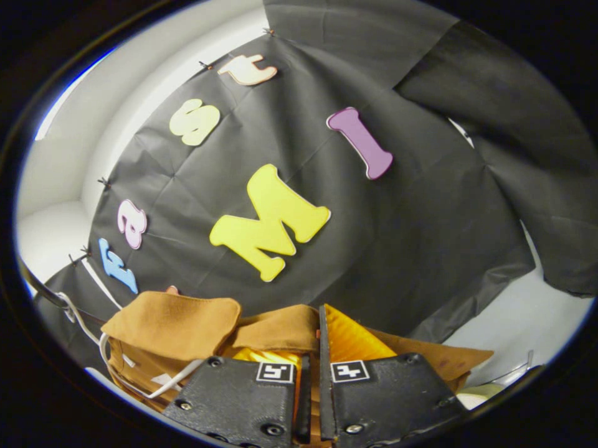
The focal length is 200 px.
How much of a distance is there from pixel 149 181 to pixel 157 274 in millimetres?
405

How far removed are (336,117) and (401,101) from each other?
28.3 cm

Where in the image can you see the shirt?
(174, 323)

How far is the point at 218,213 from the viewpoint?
2.011ft

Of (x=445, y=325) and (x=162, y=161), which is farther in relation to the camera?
(x=445, y=325)

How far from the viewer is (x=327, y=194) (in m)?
0.62

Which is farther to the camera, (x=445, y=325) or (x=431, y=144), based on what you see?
(x=445, y=325)

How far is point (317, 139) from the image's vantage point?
0.61 meters

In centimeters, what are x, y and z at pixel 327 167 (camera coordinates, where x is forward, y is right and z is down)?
(61.5, 8.9, -20.8)

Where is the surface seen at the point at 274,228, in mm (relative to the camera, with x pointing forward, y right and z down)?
(617, -76, 14)

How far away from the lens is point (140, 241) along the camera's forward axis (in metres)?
0.60

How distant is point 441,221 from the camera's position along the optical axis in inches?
26.17

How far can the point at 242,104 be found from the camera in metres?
0.59

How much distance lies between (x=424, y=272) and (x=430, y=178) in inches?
17.25

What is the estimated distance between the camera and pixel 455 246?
26.76 inches

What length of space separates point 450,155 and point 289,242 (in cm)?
73.2

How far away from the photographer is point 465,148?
21.53 inches
